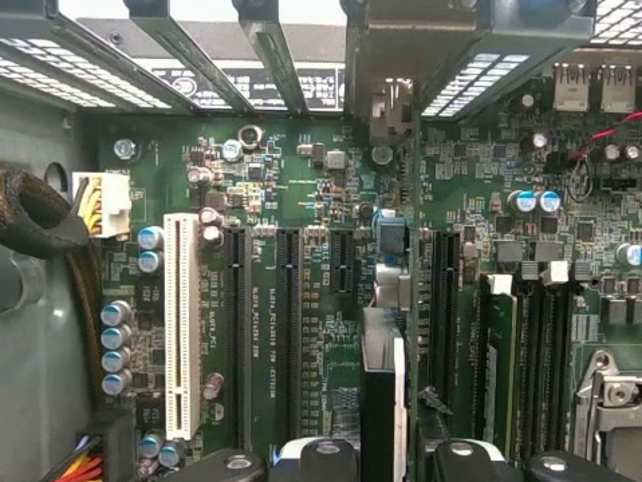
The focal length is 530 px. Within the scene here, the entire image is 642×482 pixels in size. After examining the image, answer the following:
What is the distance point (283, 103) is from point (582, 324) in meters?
0.148

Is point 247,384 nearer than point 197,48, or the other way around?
point 197,48

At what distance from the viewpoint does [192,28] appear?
110mm

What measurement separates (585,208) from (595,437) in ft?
0.309

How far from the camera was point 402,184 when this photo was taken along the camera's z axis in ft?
0.681

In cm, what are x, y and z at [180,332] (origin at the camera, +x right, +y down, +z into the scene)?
(-5.3, 3.5, 20.5)

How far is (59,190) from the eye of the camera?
20.1 centimetres

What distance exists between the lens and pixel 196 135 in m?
0.210

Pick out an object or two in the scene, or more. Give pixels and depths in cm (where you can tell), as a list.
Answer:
- green motherboard [335,198]: 20.9 cm
- thin green gpu card [382,451]

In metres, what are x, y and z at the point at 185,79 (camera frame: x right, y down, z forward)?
(-0.039, -0.047, 0.155)

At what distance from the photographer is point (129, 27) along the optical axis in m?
0.110

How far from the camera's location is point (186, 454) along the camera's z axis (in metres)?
0.218

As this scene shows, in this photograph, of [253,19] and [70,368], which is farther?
[70,368]

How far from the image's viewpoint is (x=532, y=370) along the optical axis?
0.206 meters

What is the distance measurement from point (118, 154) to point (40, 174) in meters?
0.031

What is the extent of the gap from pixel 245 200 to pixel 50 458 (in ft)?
0.382

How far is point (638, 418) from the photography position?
0.205 meters

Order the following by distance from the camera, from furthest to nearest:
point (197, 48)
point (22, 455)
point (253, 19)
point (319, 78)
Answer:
point (22, 455), point (319, 78), point (197, 48), point (253, 19)
